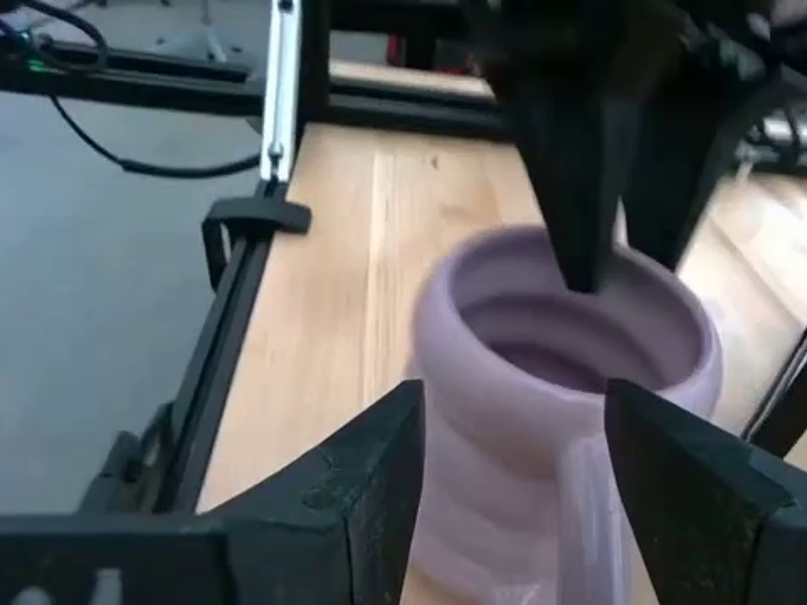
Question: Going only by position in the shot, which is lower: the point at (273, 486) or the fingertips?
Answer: The point at (273, 486).

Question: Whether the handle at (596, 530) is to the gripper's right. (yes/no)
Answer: Yes.

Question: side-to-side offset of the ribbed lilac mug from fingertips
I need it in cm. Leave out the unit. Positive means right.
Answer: 0.8

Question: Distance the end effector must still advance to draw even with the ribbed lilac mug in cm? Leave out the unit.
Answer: 7.5

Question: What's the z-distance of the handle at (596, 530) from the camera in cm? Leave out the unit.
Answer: 10.9

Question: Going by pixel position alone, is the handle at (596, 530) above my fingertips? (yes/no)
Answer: No.

